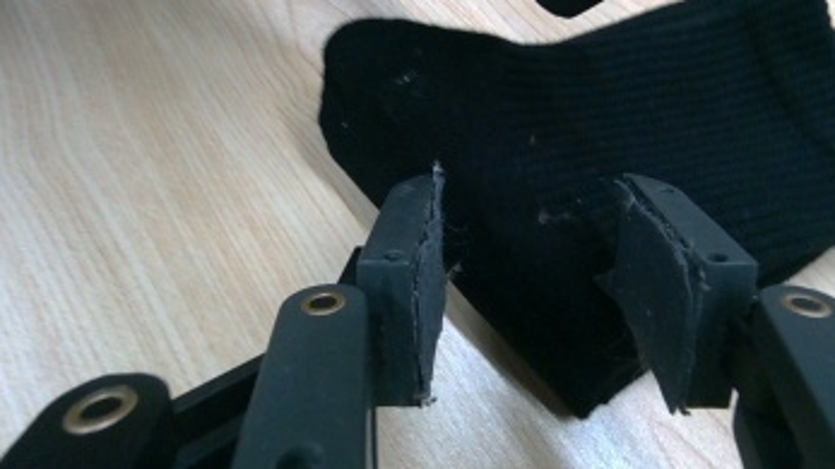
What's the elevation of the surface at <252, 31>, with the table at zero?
Around 0.0 cm
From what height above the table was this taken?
Around 12.6 cm
